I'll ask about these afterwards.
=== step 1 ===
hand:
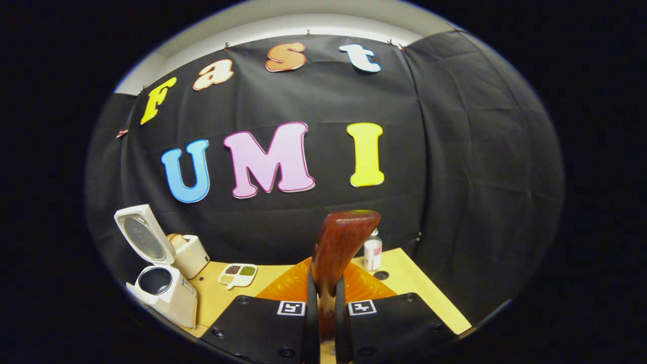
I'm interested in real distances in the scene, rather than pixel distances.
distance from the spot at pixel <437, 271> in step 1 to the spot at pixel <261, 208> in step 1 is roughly 102.8 cm
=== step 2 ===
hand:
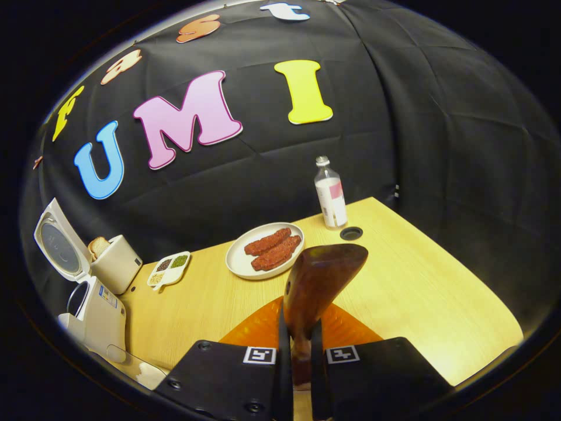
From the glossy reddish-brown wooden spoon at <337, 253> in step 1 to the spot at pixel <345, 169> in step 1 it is 61.1 cm.
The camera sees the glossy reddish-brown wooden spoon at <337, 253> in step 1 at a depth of 8.2 cm.
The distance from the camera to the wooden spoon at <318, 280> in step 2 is 7.5 cm.
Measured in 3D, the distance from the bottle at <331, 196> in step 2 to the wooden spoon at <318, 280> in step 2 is 36.5 cm.
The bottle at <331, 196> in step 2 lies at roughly 41.8 cm from the camera.
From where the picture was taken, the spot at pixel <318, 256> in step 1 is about 8.7 cm away.
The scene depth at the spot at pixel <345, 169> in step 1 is 67.4 cm.
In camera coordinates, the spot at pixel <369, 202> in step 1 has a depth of 71.5 cm.
